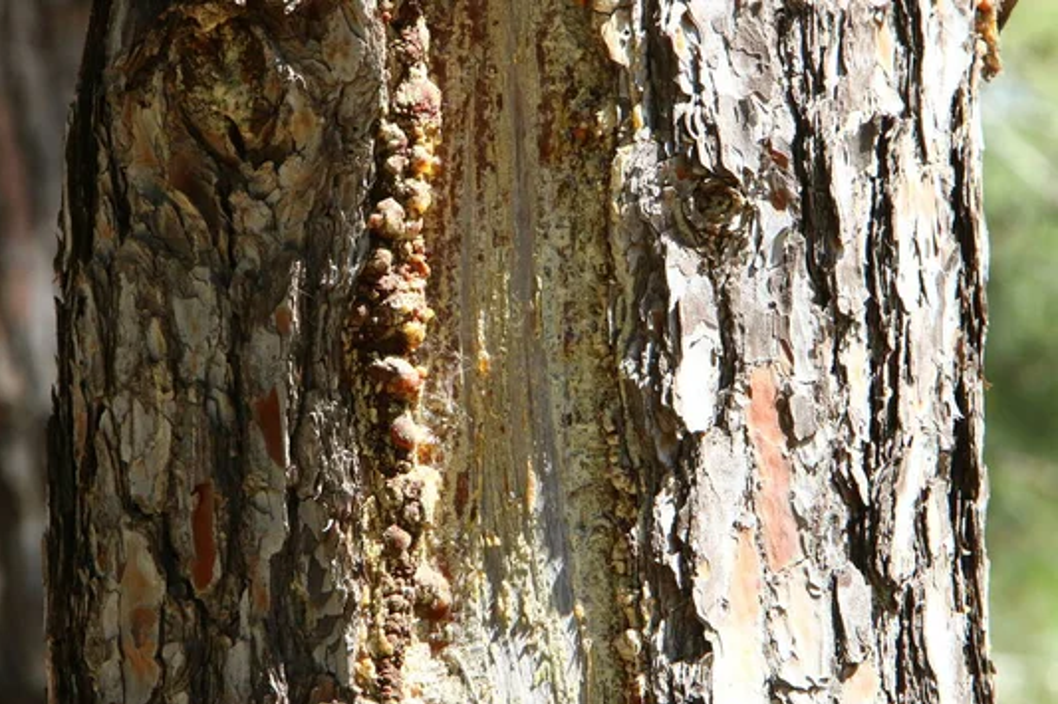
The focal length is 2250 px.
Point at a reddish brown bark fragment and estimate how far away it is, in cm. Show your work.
Pixel: (773, 472)
Edge pixels: (759, 369), (783, 568)
Span in the image = √((783 - 759)² + (568 - 369)²) = 200 px
Physical span ≈ 6.5 cm
Distance = focal length · physical span / span in the image = 2250 · 6.5 / 200 = 73.1 cm
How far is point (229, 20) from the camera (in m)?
0.702
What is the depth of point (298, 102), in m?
0.707
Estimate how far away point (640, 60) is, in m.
0.721
